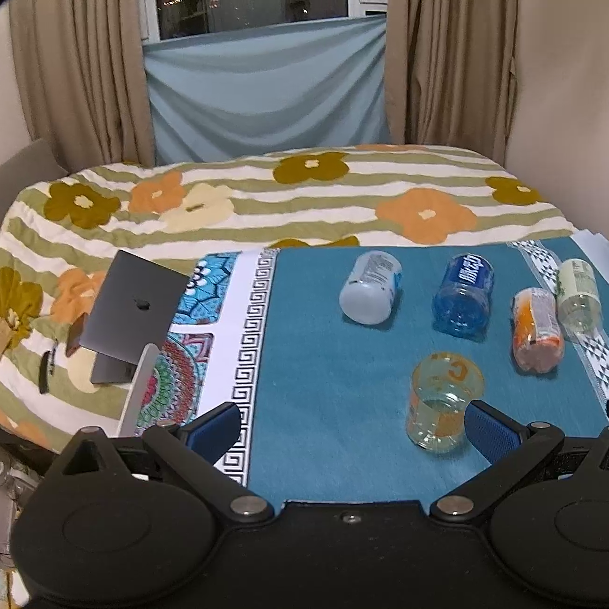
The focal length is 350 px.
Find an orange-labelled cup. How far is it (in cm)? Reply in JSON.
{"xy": [537, 330], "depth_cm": 32.9}
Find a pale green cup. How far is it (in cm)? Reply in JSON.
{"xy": [577, 295], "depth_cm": 36.3}
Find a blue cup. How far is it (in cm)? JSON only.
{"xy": [465, 295], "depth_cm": 35.7}
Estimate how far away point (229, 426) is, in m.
0.129
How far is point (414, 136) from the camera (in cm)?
144.5
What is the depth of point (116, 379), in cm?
56.7
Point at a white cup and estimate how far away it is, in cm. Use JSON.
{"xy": [371, 293], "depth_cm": 37.4}
